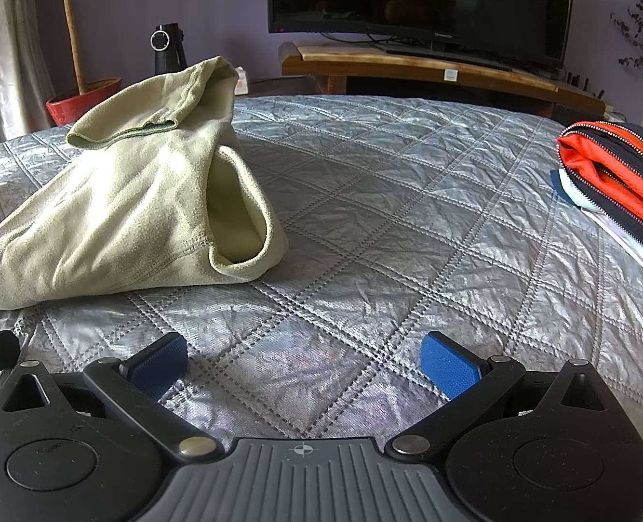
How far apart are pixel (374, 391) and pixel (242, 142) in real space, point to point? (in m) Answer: 0.25
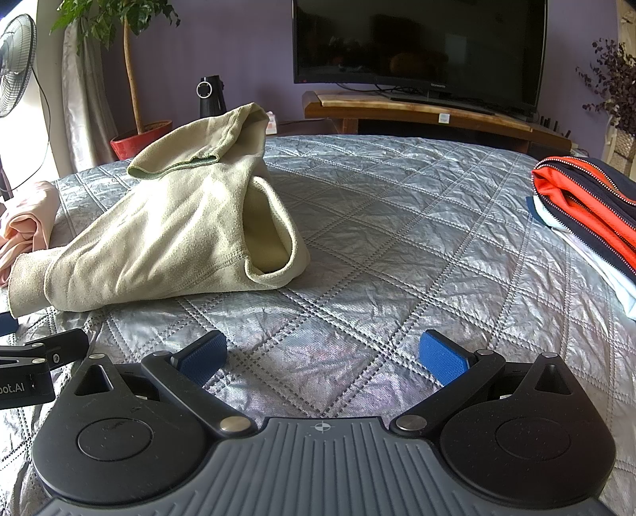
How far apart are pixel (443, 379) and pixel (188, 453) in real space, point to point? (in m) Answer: 0.10
